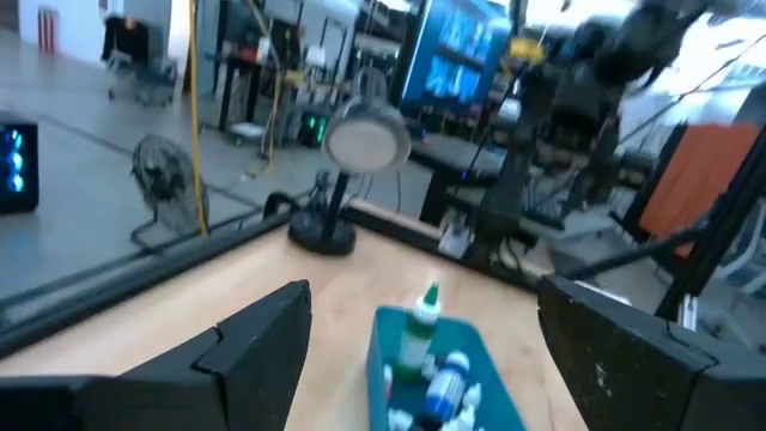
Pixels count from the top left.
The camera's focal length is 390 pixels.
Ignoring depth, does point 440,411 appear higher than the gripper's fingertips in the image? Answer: No.
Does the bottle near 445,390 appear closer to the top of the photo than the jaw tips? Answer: No.
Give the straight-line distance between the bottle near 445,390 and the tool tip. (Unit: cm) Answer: Right now, the bottle near 445,390 is 31.7 centimeters from the gripper tips.
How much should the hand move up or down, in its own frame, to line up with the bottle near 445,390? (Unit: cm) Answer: For the arm to point straight at the bottle near 445,390, its up/down shift in gripper coordinates is 23.6 centimeters down.
